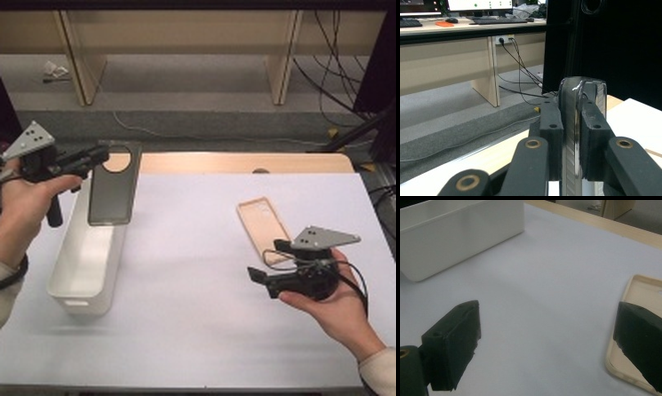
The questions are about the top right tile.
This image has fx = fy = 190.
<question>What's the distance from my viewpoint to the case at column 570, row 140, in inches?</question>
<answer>The depth is 3.7 inches.</answer>
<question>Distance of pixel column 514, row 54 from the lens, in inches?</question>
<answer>Depth: 67.2 inches.</answer>
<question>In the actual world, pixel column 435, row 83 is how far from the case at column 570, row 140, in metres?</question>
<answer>approx 1.577 metres</answer>
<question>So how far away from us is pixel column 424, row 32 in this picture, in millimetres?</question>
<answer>Close to 919 millimetres.</answer>
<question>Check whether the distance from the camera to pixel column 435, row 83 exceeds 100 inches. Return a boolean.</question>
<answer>false</answer>
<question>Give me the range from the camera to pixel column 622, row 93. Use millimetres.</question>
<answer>The depth is 1217 millimetres.</answer>
